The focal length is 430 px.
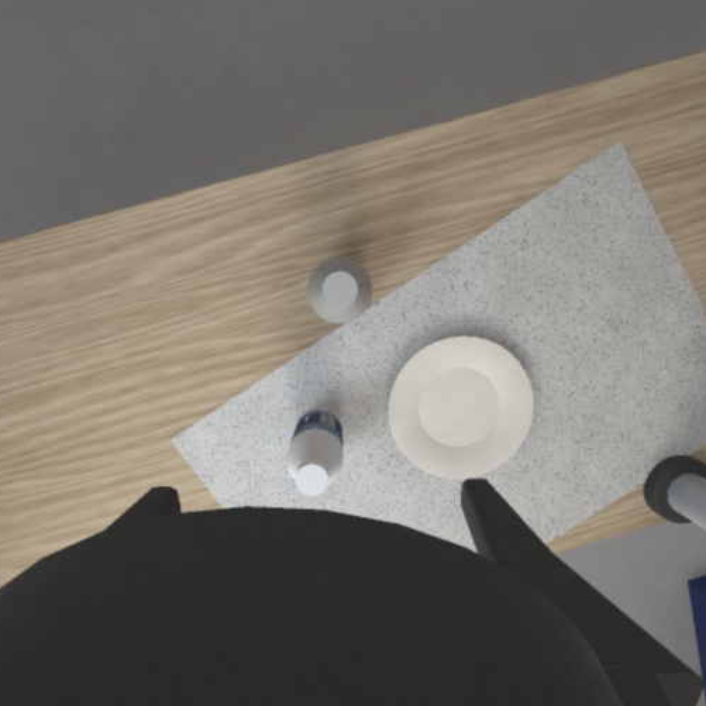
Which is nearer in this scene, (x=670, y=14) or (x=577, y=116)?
(x=577, y=116)

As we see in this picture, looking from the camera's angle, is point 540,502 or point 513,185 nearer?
point 513,185

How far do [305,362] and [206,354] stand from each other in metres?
0.120

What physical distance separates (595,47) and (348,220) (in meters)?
1.105

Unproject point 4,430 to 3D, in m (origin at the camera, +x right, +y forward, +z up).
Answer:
(-0.426, 0.531, -0.096)

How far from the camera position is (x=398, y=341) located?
53.1 centimetres

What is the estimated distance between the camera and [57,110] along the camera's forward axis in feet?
3.684

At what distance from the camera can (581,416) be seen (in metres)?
0.551

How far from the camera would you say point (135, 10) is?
1102mm

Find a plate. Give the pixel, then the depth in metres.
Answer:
[461, 407], 0.540 metres

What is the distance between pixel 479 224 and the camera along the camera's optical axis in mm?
519

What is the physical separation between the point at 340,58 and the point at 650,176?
0.902 m

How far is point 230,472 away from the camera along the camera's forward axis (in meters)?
0.545

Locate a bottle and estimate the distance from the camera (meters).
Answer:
[340, 290], 0.366 meters

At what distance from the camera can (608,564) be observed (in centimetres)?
132.8

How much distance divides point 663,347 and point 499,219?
10.66 inches

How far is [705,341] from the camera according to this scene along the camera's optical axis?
54.4 cm

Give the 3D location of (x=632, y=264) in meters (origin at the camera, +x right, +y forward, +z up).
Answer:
(0.346, 0.529, 0.109)
